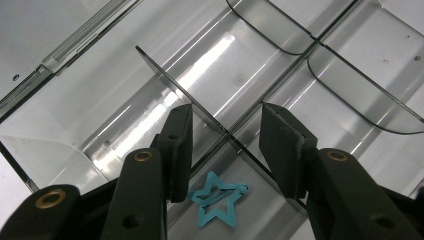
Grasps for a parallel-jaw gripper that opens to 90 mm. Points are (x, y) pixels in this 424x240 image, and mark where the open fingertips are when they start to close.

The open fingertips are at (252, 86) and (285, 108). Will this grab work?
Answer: No

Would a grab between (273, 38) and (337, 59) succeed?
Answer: Yes

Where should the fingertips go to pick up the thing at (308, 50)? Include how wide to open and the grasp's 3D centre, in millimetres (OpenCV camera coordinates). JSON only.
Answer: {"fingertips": [[275, 49], [330, 65]], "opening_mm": 31, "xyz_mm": [49, -34, 117]}

